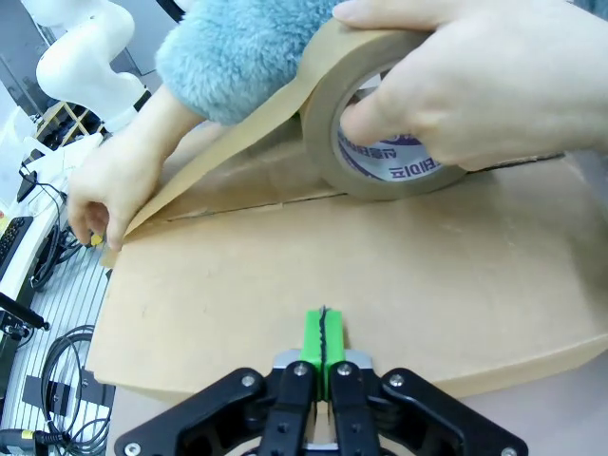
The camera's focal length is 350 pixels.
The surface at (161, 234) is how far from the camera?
approx. 9.7 in
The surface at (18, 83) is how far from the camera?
approx. 80.5 in
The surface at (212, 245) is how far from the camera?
approx. 8.7 in
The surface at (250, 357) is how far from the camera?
approx. 6.3 in
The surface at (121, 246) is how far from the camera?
approx. 10.3 in
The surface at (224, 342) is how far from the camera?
approx. 6.7 in
